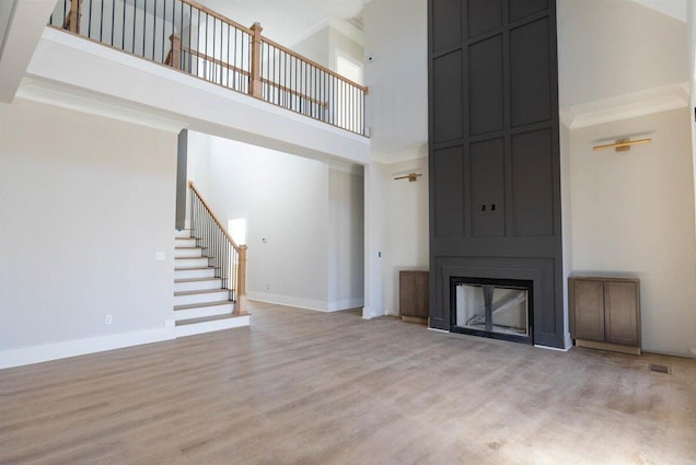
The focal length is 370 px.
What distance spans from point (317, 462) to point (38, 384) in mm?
2980

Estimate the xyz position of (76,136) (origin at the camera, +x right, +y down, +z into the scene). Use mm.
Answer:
(-3292, -1166, 4473)

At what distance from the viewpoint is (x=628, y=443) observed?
2406 millimetres

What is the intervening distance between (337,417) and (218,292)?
412cm

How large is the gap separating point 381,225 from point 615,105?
3.93m

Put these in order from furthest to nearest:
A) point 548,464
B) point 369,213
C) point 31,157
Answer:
point 369,213, point 31,157, point 548,464

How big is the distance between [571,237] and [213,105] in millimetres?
5045

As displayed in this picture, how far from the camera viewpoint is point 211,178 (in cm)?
1020

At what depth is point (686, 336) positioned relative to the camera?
432cm

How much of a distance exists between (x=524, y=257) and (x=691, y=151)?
2162 mm

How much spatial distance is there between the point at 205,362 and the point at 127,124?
3.27m

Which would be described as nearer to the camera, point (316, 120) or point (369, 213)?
point (316, 120)

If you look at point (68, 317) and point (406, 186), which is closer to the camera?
point (68, 317)

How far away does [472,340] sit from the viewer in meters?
5.15

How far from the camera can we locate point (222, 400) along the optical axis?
10.0ft

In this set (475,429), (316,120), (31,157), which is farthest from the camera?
(316,120)

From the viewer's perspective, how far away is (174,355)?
4.41 metres

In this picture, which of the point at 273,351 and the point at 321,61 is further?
the point at 321,61

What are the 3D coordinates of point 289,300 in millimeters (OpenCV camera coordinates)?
(-1286, 1490, 8117)

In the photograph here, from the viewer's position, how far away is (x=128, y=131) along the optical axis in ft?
16.1

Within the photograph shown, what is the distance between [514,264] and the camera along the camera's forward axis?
5051 mm

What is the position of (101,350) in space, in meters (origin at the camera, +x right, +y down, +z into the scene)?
(-3.03, 1.45, 4.54)

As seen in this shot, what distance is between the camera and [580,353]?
4469 mm
